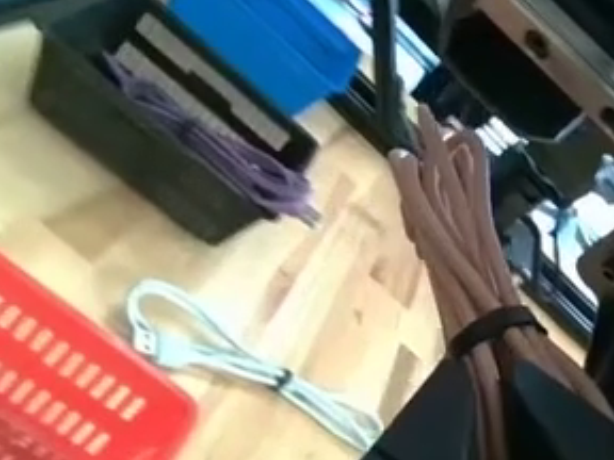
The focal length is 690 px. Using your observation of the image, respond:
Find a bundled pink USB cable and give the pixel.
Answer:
[450, 250]

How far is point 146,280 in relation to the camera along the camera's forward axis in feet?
1.22

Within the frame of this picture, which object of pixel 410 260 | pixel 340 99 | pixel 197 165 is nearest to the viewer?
pixel 197 165

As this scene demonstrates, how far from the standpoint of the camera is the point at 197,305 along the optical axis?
39.1cm

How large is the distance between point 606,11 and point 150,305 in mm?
302

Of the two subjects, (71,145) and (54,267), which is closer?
(54,267)

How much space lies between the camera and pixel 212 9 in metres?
0.56

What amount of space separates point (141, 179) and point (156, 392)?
0.544 feet

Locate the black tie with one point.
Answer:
(480, 335)

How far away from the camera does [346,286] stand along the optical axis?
19.61 inches

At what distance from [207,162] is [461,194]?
28.0 cm

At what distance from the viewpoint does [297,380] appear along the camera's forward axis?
0.40m

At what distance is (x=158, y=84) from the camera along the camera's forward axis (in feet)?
1.55

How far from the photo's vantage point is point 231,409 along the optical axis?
364 mm

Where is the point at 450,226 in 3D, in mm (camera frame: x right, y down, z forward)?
(26, -1, 120)

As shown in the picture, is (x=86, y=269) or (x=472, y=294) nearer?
(x=472, y=294)

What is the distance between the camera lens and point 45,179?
385 mm

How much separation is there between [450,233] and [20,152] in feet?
1.04

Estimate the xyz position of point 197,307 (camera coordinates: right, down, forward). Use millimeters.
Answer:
(-57, 43, 390)
